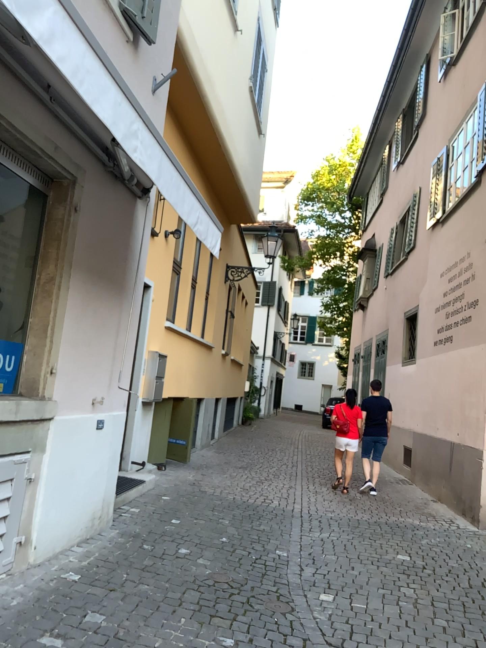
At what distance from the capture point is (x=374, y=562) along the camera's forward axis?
4555 millimetres

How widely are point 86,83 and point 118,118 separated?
0.33 meters

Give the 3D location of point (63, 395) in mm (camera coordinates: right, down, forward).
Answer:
(-1257, 548, 3807)

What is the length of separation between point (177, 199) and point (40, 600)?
2488mm

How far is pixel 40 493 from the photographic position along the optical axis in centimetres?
356

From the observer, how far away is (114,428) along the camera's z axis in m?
4.57

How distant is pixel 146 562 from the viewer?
3924 mm

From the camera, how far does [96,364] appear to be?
430cm

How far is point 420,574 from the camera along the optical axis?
172 inches

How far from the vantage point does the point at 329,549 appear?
475cm

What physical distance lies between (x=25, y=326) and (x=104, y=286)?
2.37 ft

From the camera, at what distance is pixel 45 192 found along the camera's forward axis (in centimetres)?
382

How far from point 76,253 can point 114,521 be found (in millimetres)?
2388

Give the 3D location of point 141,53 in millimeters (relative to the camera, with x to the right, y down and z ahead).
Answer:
(-835, -2197, 4508)

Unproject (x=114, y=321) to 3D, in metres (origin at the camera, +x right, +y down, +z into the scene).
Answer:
(-1.07, 0.04, 4.52)

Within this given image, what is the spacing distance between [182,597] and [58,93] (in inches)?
128

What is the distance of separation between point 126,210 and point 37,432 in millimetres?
2032

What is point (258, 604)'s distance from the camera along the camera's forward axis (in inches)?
138
